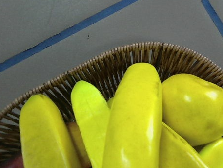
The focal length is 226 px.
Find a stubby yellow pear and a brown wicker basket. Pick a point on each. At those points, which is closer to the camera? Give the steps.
Stubby yellow pear: at (195, 109), depth ≈ 20.4 cm
Brown wicker basket: at (191, 60), depth ≈ 25.0 cm
Depths: 20.4 < 25.0
Closer to the camera: stubby yellow pear
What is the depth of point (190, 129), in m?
0.207
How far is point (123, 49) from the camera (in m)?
0.243
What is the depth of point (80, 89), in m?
0.220
